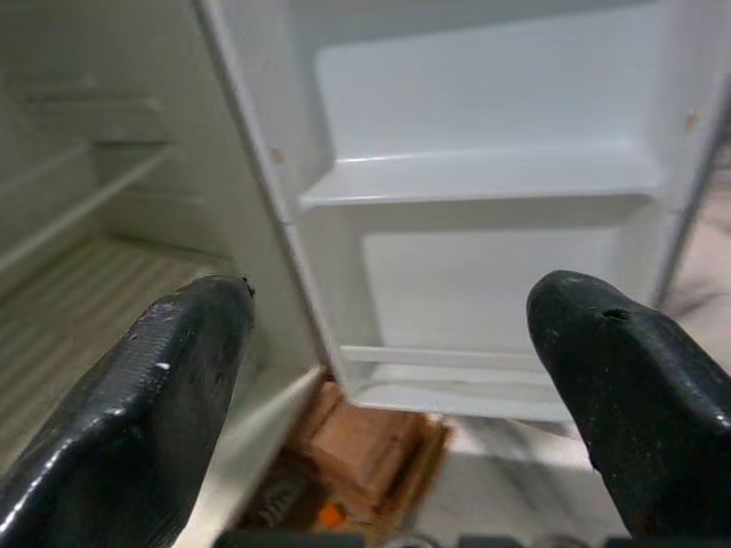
Find the distance between point (227, 42) and the camera.
a) 16.3 centimetres
b) 77.7 centimetres
c) 35.6 centimetres
d) 7.5 centimetres
Answer: c)
What's the camera depth reading for point (531, 164)?
a) 85.7 centimetres
b) 31.1 centimetres
c) 43.6 centimetres
d) 61.1 centimetres
Answer: c)
Tell me whether point (607, 322) is closer to the camera than point (712, 51).
a) No
b) Yes
Answer: b)
Tell which is farther away: point (186, 486) or point (65, 219).
a) point (65, 219)
b) point (186, 486)
Answer: a)
What distance is point (294, 481) from the camera at?
a) 151.0 centimetres
b) 88.8 centimetres
Answer: b)
Tell me how far it is between point (227, 42) and point (186, 486).
a) 24.6 centimetres
b) 36.4 centimetres
c) 79.9 centimetres
d) 53.9 centimetres
Answer: b)
